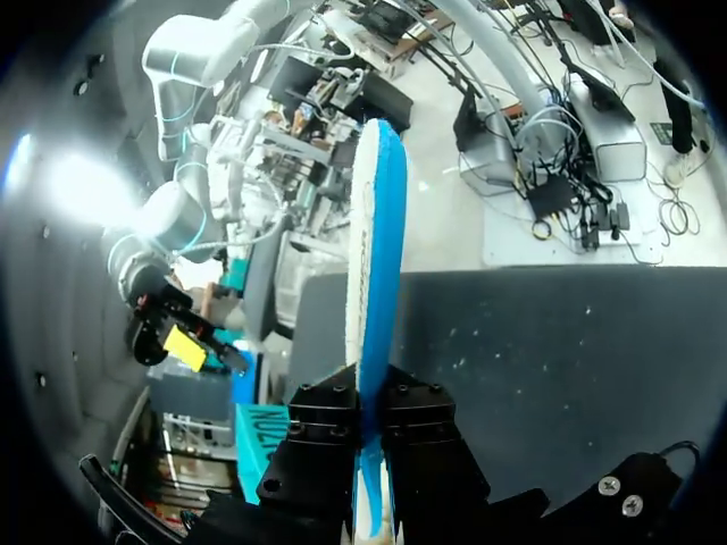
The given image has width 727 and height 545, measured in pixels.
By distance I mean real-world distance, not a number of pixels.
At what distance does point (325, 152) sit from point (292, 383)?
193.4 centimetres

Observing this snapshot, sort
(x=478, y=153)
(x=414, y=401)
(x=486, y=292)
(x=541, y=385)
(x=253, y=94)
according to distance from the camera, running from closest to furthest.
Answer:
1. (x=414, y=401)
2. (x=541, y=385)
3. (x=486, y=292)
4. (x=478, y=153)
5. (x=253, y=94)

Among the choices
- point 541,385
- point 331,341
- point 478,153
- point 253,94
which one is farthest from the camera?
point 253,94

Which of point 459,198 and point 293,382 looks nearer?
point 293,382

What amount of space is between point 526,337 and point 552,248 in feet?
2.44

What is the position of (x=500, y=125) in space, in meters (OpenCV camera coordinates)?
(0.518, -0.612, 0.706)

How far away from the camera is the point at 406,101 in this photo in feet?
5.80

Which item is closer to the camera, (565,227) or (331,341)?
(331,341)

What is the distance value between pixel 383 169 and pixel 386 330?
53 mm

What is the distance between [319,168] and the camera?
2190 millimetres

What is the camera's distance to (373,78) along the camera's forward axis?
5.022 ft

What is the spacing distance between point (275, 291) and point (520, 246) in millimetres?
1186

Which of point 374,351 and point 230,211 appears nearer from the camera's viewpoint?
point 374,351

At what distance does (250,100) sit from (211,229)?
18.752 ft

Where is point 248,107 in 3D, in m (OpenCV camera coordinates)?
(-2.731, -3.857, 3.832)

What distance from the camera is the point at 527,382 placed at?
176 millimetres

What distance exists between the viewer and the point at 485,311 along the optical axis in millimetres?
237

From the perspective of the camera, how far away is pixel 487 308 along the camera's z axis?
235mm

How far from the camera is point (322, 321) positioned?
1.798ft

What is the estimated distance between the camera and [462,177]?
0.87 metres

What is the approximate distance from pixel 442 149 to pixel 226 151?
4.461 ft

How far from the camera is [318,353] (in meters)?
0.52

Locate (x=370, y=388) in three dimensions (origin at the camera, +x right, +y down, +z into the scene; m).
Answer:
(0.000, 0.040, 0.082)
